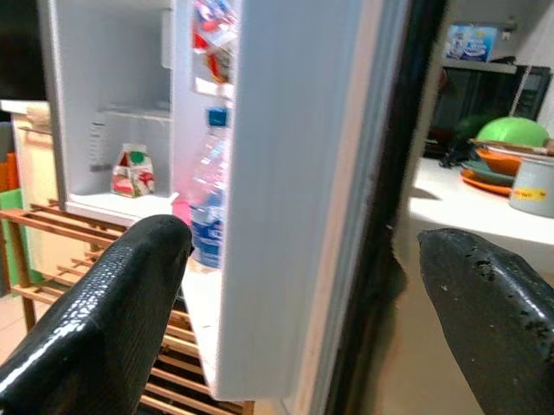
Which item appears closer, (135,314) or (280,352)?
(135,314)

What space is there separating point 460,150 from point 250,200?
890 millimetres

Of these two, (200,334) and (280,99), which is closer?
(280,99)

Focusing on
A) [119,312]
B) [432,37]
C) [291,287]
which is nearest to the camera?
[119,312]

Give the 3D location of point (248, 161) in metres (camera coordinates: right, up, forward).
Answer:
(-0.019, 0.027, 0.226)

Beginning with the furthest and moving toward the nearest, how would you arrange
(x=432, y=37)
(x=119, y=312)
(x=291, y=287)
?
(x=291, y=287) > (x=432, y=37) > (x=119, y=312)

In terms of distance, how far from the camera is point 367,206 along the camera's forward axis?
0.217 metres

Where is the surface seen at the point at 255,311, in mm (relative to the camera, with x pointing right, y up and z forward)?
(-17, -82, 262)

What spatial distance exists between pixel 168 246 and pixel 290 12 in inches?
6.80

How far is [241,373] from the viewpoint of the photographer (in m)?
0.279

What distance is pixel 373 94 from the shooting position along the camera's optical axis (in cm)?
19.9

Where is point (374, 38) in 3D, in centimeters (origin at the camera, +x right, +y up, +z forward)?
(5.3, 9.0, 19.1)

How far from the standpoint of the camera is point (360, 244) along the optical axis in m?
0.224

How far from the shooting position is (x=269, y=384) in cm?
28.4

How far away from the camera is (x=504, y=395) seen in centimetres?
6.8

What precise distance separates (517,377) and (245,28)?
202 millimetres

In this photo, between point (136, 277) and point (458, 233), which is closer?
point (136, 277)

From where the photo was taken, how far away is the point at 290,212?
0.788ft

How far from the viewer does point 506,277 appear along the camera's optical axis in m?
0.068

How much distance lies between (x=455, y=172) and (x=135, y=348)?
0.863m

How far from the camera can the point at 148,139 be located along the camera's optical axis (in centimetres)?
77.5

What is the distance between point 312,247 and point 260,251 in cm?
3.7

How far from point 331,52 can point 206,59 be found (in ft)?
0.544
